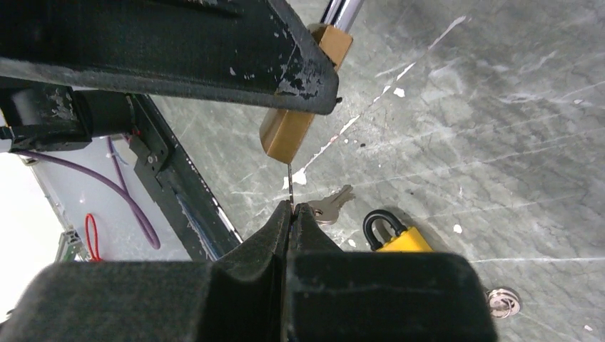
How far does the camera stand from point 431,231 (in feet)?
0.808

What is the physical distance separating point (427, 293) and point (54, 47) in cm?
9.1

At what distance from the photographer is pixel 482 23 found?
0.195 meters

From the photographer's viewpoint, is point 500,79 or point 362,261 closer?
point 362,261

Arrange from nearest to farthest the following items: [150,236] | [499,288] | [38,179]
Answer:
[499,288] → [150,236] → [38,179]

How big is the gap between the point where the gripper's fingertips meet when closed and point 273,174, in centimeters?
18.0

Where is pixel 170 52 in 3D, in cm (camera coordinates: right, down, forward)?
(-3.6, -3.0, 8.0)

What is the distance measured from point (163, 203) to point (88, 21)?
425 mm

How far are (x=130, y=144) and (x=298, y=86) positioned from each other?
461 mm

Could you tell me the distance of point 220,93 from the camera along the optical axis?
0.277ft

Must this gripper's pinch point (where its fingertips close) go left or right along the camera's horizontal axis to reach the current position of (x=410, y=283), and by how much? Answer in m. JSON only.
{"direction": "right", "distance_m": 0.016}

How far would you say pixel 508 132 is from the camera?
0.661ft

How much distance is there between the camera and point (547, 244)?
20.4 centimetres

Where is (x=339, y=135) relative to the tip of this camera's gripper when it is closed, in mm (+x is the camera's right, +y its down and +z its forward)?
(33, -49, 122)

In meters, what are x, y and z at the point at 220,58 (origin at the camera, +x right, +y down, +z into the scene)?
(-0.024, -0.030, 0.083)

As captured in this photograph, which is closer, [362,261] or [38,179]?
[362,261]

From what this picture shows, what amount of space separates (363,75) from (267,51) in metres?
0.176

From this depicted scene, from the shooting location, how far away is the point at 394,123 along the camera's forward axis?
24.2cm

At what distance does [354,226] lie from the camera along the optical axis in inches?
11.23

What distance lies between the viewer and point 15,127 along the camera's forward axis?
31.6 cm

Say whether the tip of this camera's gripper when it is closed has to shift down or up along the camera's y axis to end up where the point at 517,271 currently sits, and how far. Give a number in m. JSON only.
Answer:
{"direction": "down", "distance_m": 0.054}

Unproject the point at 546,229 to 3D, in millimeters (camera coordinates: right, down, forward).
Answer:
(158, 39, 202)

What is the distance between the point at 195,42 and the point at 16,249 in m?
0.997

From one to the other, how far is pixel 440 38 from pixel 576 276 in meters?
0.181

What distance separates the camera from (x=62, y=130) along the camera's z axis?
13.73 inches

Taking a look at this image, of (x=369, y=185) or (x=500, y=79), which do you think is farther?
(x=369, y=185)

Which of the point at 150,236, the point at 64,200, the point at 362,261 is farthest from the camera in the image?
the point at 64,200
